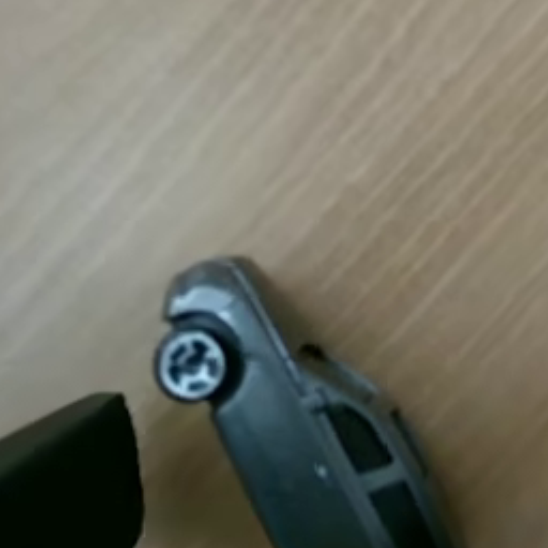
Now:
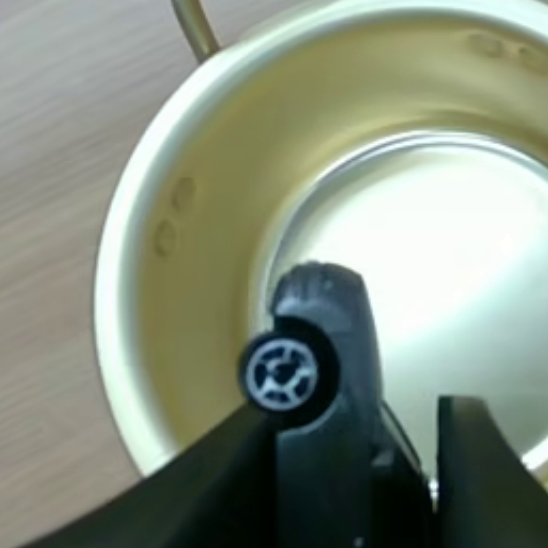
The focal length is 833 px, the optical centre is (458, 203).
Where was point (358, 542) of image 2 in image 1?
moved
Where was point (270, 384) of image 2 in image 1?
moved
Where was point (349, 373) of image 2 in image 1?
moved
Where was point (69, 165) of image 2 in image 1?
out of view
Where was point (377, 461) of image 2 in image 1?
on the gripper
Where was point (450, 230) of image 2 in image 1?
out of view
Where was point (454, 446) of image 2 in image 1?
on the gripper
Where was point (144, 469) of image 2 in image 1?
out of view
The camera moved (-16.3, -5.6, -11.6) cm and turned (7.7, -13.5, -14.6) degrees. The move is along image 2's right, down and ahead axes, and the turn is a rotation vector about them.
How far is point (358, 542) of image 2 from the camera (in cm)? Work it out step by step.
Match in image 1: it moved, so can't triangulate
Depth by eye ~ 9.7 cm
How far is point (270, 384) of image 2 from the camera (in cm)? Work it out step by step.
Match in image 1: it moved, so can't triangulate
Depth by eye ~ 9.9 cm
